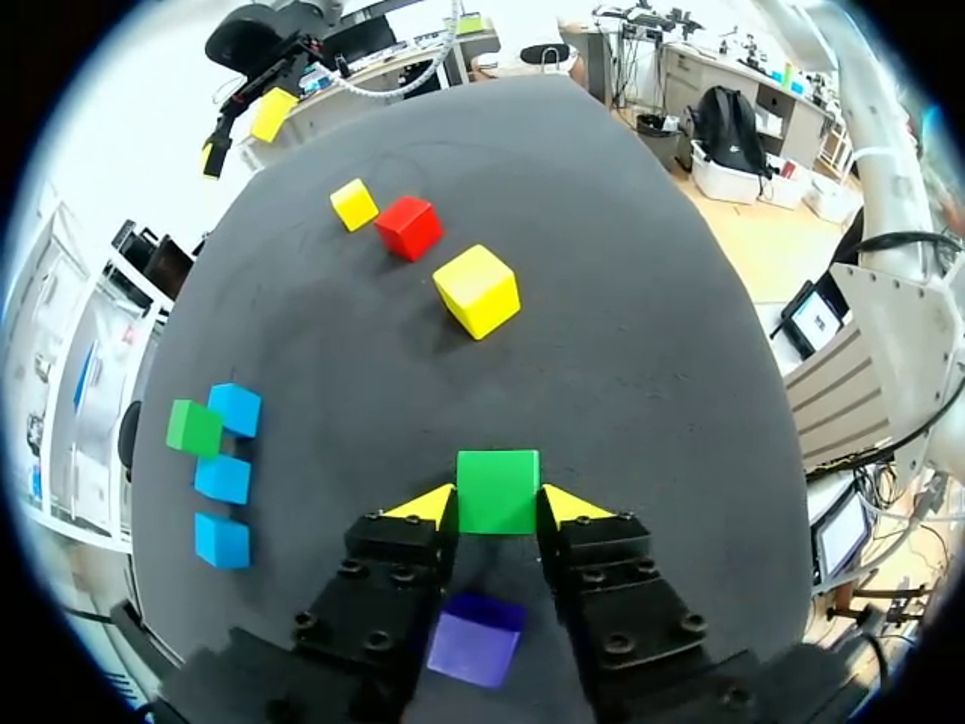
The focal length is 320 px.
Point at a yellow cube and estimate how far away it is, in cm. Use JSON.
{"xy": [478, 291], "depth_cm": 14.1}
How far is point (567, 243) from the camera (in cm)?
18.6
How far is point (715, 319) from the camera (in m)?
0.148
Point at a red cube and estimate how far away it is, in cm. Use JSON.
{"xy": [409, 227], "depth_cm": 17.8}
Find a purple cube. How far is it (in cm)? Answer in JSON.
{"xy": [475, 638], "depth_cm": 8.2}
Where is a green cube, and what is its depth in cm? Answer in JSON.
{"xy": [498, 489], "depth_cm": 10.2}
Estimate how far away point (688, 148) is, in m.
1.167
